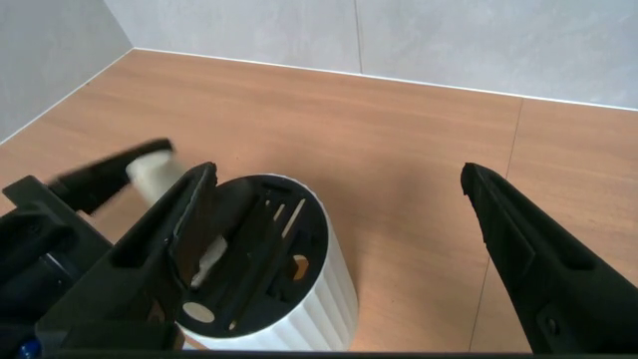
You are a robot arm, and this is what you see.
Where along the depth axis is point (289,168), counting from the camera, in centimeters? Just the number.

59.1

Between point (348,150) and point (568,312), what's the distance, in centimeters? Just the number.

52.7

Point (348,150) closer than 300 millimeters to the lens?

Nope.

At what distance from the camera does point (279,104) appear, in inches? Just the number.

28.3

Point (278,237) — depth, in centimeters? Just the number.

26.5

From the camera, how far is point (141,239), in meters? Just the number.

0.081

